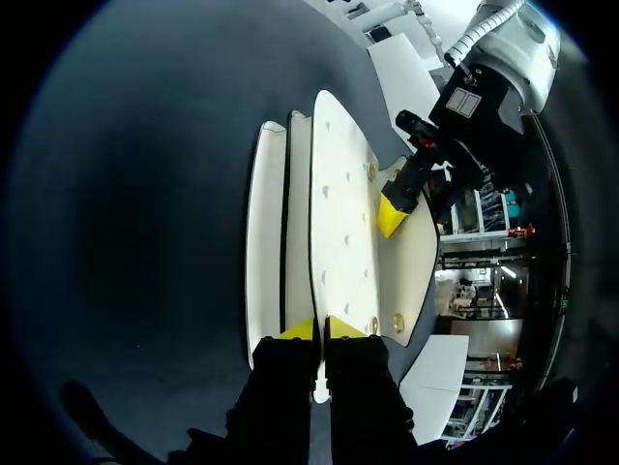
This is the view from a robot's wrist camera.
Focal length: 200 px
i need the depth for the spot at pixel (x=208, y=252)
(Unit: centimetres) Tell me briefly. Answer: Maybe 11.6 cm.
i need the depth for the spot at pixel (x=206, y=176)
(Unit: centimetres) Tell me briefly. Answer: Maybe 11.6 cm.
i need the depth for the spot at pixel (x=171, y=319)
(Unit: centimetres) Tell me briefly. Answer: Maybe 9.2 cm.
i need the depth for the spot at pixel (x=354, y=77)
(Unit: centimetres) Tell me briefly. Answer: Maybe 30.1 cm.
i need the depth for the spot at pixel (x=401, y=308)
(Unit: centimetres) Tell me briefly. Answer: Maybe 17.2 cm.
